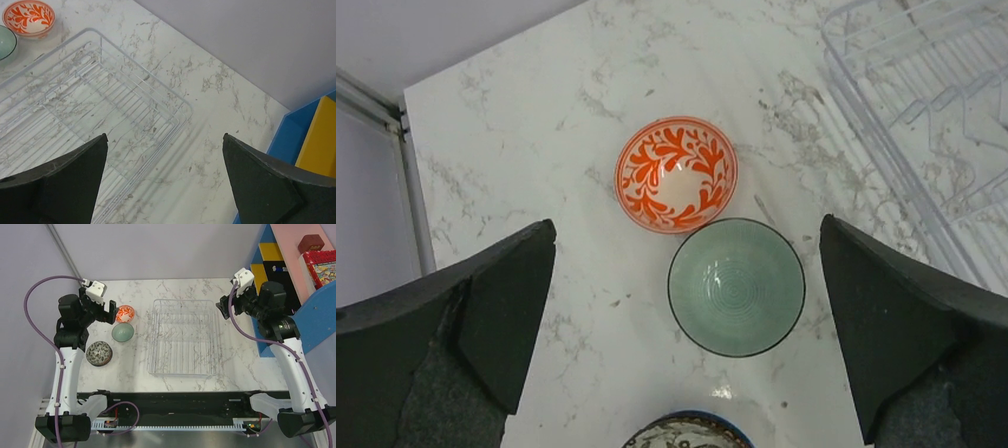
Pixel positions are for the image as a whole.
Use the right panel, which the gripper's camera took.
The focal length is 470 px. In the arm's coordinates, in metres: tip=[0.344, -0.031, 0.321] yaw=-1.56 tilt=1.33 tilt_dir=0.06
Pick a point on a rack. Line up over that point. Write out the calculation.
Rack: at (873, 139)
Spot straight below the gripper: (753, 328)
Error right in the picture ≈ 0.130 m
Error up in the picture ≈ 0.178 m
Picture right, in the arm's axes = (cos(yaw), sin(yaw)) = (cos(-1.56), sin(-1.56)) = (0.011, -1.000)
Picture up, in the arm's axes = (-sin(yaw), cos(yaw)) = (1.000, 0.011)
Move = error right · picture right + error up · picture up = 0.130 · (0.011, -1.000) + 0.178 · (1.000, 0.011) = (0.179, -0.128) m
Goal = tip + move = (0.344, -0.031) + (0.179, -0.128) = (0.523, -0.159) m
Distance to move = √(0.179² + (-0.128)²) = 0.220 m
Lined up already (within 0.02 m)? 0.220 ≥ 0.02, so no
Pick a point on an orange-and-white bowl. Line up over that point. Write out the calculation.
Orange-and-white bowl: at (677, 175)
Spot straight below the gripper: (753, 328)
Error right in the picture ≈ -0.068 m
Error up in the picture ≈ 0.152 m
Picture right, in the arm's axes = (cos(yaw), sin(yaw)) = (cos(-1.56), sin(-1.56)) = (0.011, -1.000)
Picture up, in the arm's axes = (-sin(yaw), cos(yaw)) = (1.000, 0.011)
Move = error right · picture right + error up · picture up = -0.068 · (0.011, -1.000) + 0.152 · (1.000, 0.011) = (0.151, 0.070) m
Goal = tip + move = (0.344, -0.031) + (0.151, 0.070) = (0.495, 0.039) m
Distance to move = √(0.151² + 0.070²) = 0.166 m
Lined up already (within 0.02 m)? 0.166 ≥ 0.02, so no
